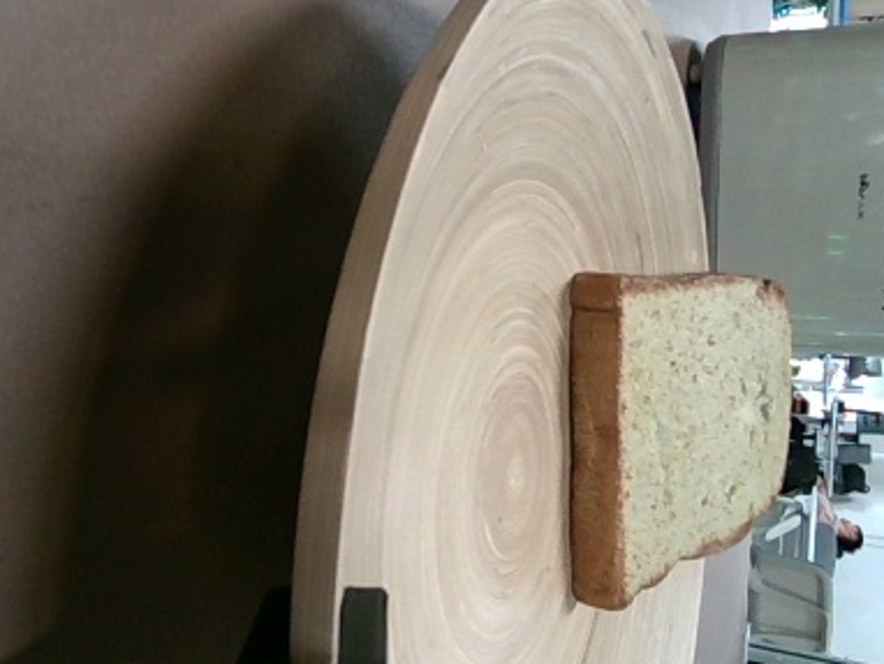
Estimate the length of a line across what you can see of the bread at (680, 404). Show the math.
Real size ~ 9.7 cm
Edges: (680, 276), (680, 558)
Size in pixels = 558 - 276 = 282 px
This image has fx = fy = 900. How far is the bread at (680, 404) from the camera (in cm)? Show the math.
Depth = focal length * real size / size in pixels = 900 * 9.7 / 282 = 31.0 cm
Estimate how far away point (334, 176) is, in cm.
22.7
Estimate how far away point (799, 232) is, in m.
0.656
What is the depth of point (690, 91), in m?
0.684
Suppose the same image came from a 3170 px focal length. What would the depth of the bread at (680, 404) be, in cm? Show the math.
Depth = focal length * real size / size in pixels = 3170 * 9.7 / 282 = 109.0 cm
